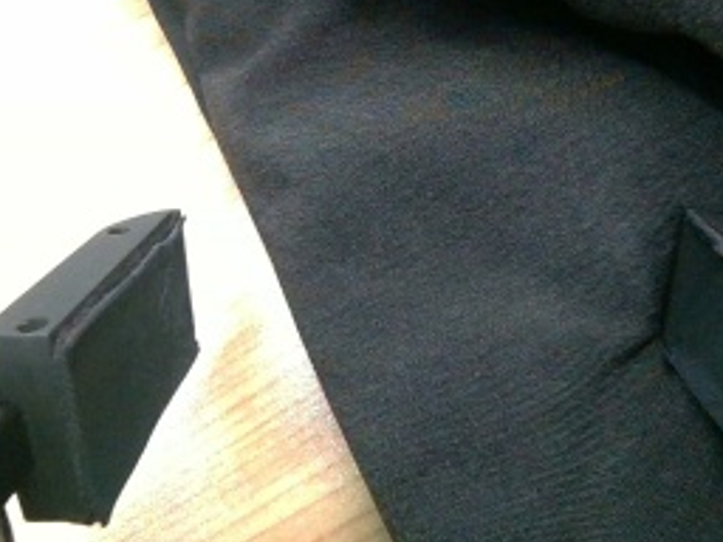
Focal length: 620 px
the depth at the cloth @ (580, 97)?
1) 223 millimeters
2) 103 millimeters

2

What's the z-distance of the spot at pixel (63, 309) from the camera?
1) 51 millimeters
2) 72 millimeters

2

depth check: the spot at pixel (297, 306) vs the spot at pixel (60, 362), which is farther
1) the spot at pixel (60, 362)
2) the spot at pixel (297, 306)

2

Estimate the camera's range to the spot at pixel (586, 523).
1) 88 millimeters
2) 191 millimeters

1

How far away does the spot at pixel (38, 323) sit from the point where this was shot?
1) 321 millimeters
2) 70 millimeters
3) 194 millimeters
4) 117 millimeters

2

i need the depth for the spot at pixel (86, 340)
1) 72 millimeters
2) 23 millimeters
3) 41 millimeters
4) 127 millimeters

1

Is the spot at pixel (329, 424) more distant from the camera than 200 millimeters?
1) No
2) Yes

1

